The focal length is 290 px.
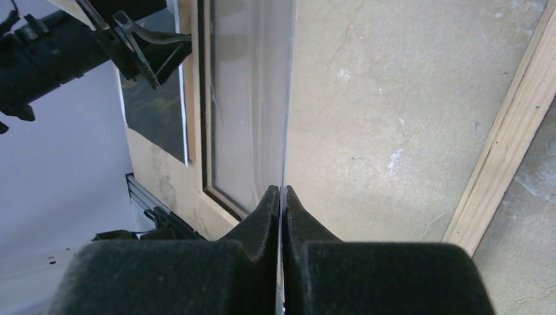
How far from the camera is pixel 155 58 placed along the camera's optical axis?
313 mm

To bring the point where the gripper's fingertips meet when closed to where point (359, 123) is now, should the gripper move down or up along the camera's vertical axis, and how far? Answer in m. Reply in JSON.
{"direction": "up", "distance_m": 0.046}

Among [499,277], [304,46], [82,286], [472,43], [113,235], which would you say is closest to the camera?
[82,286]

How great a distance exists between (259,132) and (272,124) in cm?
2.5

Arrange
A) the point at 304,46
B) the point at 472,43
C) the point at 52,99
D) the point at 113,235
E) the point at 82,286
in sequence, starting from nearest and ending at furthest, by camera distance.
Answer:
1. the point at 82,286
2. the point at 472,43
3. the point at 304,46
4. the point at 113,235
5. the point at 52,99

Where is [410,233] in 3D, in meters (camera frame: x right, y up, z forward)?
(0.098, -0.055, 0.220)

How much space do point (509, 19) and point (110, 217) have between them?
88.8cm

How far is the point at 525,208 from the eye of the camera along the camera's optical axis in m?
0.164

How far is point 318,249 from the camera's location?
0.034 meters

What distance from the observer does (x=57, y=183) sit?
661 mm

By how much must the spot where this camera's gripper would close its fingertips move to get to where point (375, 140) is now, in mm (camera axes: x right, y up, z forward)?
(73, 33, 72)

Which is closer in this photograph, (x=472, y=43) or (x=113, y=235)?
(x=472, y=43)

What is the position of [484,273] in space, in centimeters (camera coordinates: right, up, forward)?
(13.5, -7.5, 18.9)

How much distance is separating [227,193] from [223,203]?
2.0 centimetres

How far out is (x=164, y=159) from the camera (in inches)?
21.74

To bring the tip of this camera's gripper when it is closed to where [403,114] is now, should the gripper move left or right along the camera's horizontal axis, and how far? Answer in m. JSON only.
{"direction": "right", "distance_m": 0.087}

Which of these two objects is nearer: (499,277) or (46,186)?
(499,277)

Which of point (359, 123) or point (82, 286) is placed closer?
point (82, 286)

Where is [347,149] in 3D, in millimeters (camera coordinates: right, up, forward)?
(54, 11, 243)

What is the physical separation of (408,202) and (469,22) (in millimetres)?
123

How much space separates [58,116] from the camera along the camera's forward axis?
62.4 cm

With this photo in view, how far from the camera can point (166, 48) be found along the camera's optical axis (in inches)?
12.48

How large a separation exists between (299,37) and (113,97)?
61.6cm

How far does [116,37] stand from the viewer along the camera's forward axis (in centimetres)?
27.0

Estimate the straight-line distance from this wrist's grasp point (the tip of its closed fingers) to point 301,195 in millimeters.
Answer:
151

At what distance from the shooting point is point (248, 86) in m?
0.316

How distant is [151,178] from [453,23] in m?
0.629
